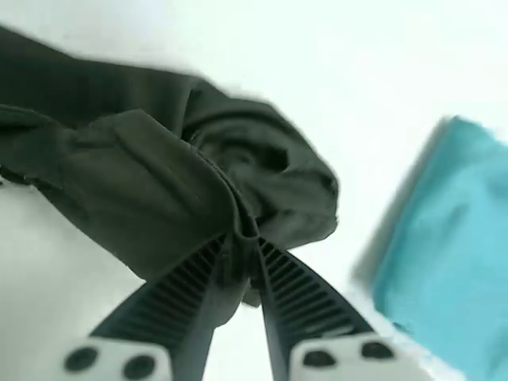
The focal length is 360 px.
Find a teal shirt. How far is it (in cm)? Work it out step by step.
Pixel: (448, 254)
Opposite edges: (440, 137), (440, 356)
Size in the image = 356 − 137 = 219 px
Actual size ≈ 14.0 cm
Distance from the camera = focal length × actual size ÷ size in the image = 360 × 14.0 ÷ 219 = 23.0 cm
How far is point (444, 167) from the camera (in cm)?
23.0
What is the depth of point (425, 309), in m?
0.214
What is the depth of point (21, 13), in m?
0.219
